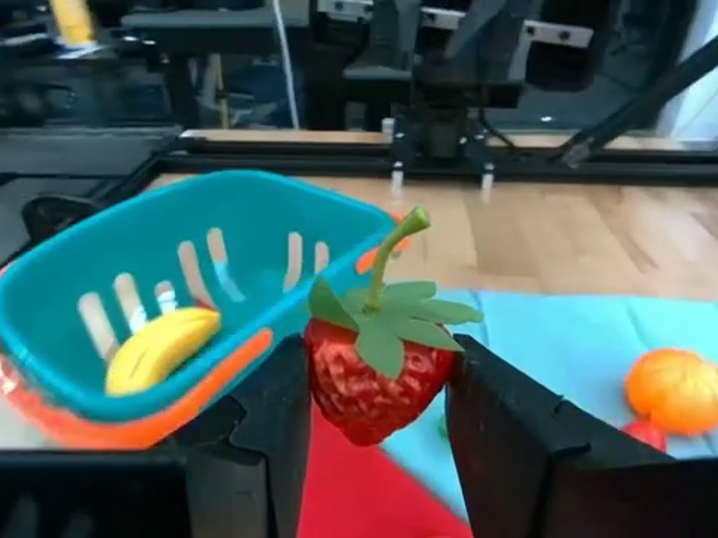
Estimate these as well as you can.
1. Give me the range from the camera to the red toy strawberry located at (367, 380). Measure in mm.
89 mm.
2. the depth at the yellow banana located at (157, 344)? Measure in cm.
30.1 cm.
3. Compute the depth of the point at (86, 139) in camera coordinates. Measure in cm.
314.8 cm.
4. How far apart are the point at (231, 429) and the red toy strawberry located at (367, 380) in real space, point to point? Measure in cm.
3.1 cm.
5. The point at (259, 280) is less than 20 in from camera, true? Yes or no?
Yes.
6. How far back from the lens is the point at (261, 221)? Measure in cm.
37.8 cm.
